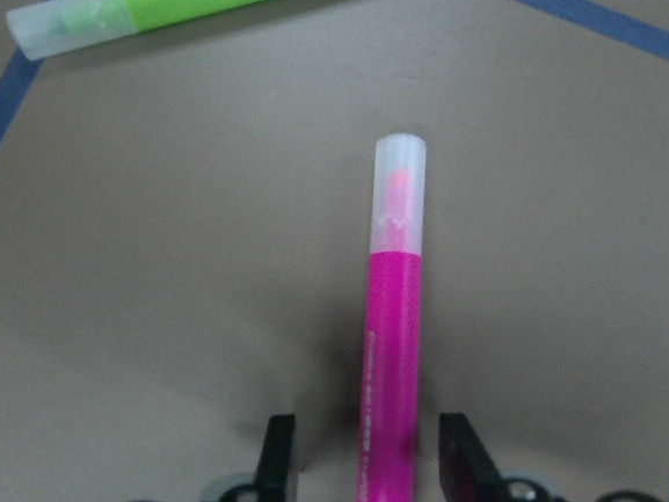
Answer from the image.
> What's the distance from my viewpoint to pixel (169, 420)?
The depth is 157 millimetres.
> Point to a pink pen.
(391, 357)
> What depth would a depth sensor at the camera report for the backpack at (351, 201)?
I don't see a backpack.
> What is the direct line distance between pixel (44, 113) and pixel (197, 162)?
52 millimetres
